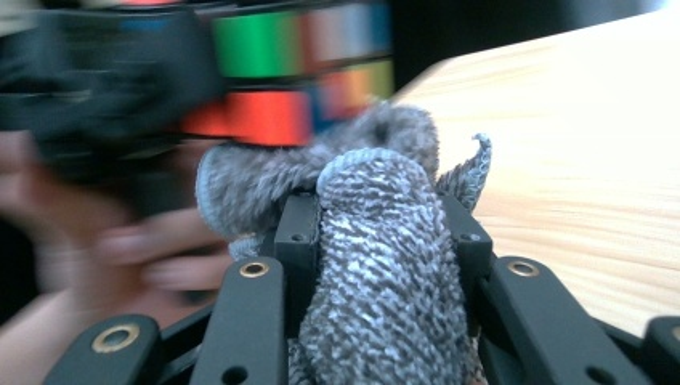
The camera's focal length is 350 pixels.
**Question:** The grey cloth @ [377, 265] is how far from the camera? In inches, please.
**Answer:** 2.8

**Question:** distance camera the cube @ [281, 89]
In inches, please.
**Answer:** 3.9

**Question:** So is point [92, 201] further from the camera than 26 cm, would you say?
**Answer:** Nope.

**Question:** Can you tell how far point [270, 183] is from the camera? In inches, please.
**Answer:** 4.0

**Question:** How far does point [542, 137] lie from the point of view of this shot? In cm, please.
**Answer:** 30.1

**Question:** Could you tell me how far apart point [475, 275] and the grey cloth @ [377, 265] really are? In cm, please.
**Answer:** 2.3

